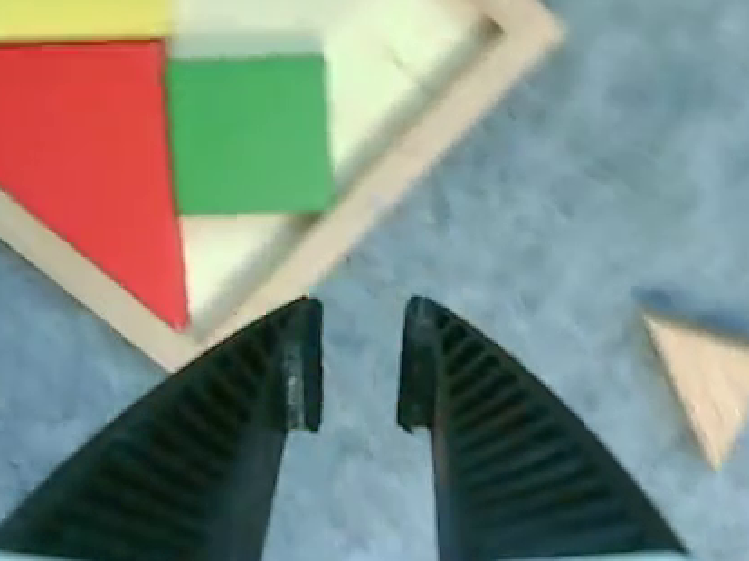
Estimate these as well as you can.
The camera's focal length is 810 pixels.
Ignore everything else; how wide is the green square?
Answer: Roughly 3.5 cm.
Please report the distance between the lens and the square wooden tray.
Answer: Its depth is about 17.7 cm.
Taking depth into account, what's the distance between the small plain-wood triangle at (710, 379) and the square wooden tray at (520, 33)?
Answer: About 9.5 cm, straight-line.
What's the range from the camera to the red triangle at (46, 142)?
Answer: Maybe 17.9 cm.
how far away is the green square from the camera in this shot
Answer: The green square sits about 17.8 cm away.
